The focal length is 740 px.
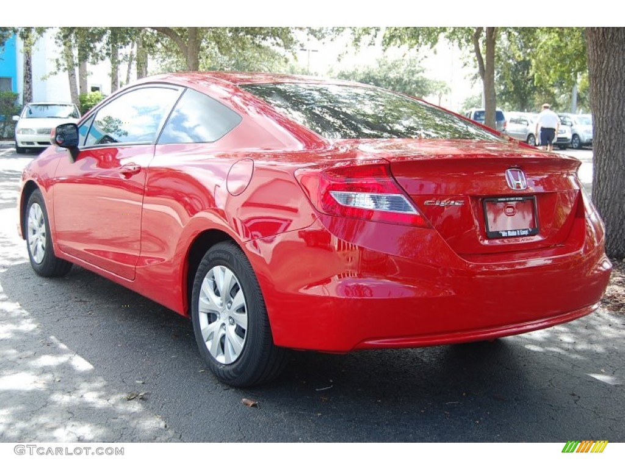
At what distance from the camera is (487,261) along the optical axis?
3213 millimetres

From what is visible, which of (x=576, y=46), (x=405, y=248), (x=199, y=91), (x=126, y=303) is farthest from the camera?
(x=576, y=46)

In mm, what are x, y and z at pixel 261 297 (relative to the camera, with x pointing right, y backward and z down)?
(-234, -3375, 287)

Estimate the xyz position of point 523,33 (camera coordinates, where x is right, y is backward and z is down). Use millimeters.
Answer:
(6153, -21484, -5850)

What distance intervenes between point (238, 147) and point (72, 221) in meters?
2.00

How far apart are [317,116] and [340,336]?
1288 millimetres

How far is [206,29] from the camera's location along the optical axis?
74.4ft

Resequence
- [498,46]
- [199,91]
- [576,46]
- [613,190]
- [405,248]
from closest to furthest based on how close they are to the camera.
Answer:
1. [405,248]
2. [199,91]
3. [613,190]
4. [576,46]
5. [498,46]

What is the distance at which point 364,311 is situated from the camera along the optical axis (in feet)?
9.95

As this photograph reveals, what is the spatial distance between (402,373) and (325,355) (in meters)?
0.49

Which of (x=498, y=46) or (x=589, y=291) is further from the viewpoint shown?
(x=498, y=46)

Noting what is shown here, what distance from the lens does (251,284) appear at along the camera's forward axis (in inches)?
134

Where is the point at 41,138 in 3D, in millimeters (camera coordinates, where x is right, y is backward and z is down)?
(-7657, -20828, -2702)

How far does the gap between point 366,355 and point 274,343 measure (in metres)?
1.10

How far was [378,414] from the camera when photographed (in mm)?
3420

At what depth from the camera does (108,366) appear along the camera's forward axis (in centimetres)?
398

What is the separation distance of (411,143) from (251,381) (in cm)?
139

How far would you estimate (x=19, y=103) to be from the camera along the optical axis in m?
32.0

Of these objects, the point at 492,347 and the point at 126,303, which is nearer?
the point at 492,347

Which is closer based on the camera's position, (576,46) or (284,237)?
(284,237)

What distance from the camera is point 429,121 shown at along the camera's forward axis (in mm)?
4203

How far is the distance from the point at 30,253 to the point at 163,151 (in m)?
2.45

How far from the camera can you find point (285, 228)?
322 centimetres
